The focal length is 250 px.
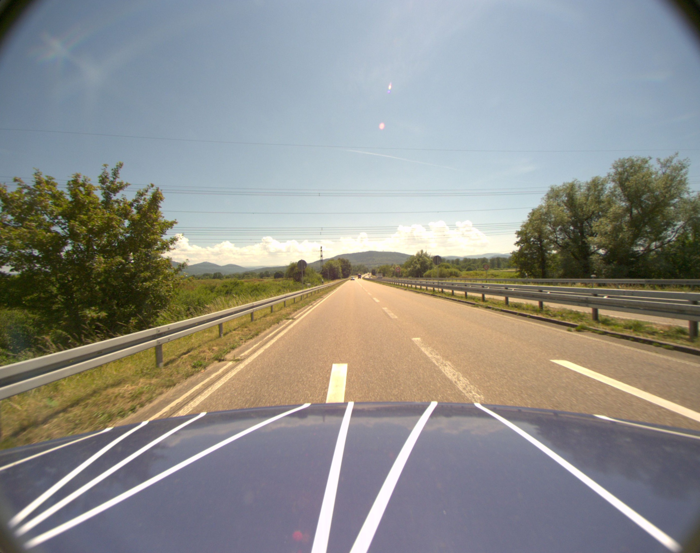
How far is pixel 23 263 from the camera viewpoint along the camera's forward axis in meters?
5.93

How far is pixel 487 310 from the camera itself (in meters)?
9.79

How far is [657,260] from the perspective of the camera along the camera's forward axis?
2861 centimetres

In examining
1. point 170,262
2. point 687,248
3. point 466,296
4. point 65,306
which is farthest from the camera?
point 687,248

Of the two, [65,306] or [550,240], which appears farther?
[550,240]

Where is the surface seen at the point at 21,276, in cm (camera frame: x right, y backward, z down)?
(-829, -619, -6)

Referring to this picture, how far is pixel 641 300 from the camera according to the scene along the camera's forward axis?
616 cm

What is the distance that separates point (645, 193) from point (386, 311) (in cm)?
3373

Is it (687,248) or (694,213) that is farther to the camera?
(687,248)

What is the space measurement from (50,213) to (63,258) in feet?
3.91

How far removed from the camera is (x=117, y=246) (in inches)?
282

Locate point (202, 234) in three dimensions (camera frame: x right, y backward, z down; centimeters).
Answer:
(-2850, -4694, -854)

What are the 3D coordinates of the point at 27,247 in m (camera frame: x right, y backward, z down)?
(-7.40, -5.61, -0.73)

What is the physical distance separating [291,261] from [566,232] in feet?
132

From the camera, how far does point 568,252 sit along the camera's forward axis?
3034 cm

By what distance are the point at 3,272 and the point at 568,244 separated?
43.2 meters

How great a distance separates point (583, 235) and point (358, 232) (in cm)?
3659

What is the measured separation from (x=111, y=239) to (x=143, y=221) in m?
0.94

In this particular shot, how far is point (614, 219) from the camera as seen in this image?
2589cm

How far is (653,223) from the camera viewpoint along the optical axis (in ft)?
83.6

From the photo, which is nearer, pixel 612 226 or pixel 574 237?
pixel 612 226

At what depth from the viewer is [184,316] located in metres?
21.2

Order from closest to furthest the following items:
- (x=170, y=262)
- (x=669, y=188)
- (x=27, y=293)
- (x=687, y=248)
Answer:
(x=27, y=293) < (x=170, y=262) < (x=669, y=188) < (x=687, y=248)
